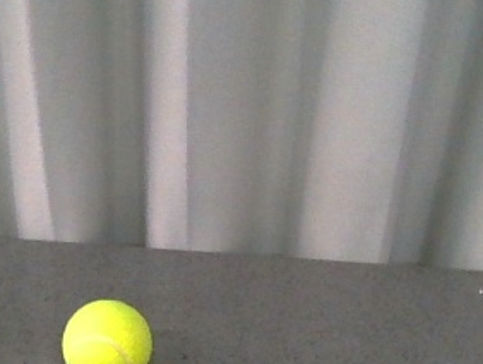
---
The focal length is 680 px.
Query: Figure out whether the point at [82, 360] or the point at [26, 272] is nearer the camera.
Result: The point at [82, 360]
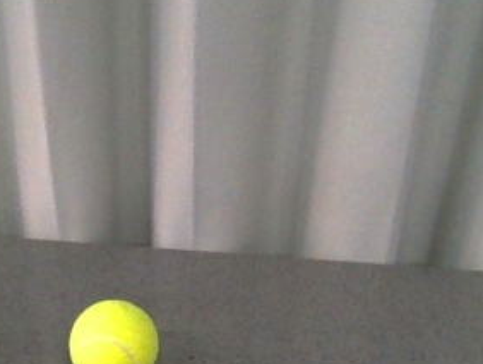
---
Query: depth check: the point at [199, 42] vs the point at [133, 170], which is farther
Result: The point at [133, 170]
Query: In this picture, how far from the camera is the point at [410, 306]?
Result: 64.4 cm
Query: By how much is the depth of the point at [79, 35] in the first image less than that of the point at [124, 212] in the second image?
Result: 10.2 cm
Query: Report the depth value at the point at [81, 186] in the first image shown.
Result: 69.5 cm
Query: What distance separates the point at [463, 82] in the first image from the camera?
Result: 67.4 cm
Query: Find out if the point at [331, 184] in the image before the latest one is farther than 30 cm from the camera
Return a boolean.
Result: True
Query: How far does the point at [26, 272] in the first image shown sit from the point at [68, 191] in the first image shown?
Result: 9.5 cm
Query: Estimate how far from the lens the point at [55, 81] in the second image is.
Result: 63.2 cm
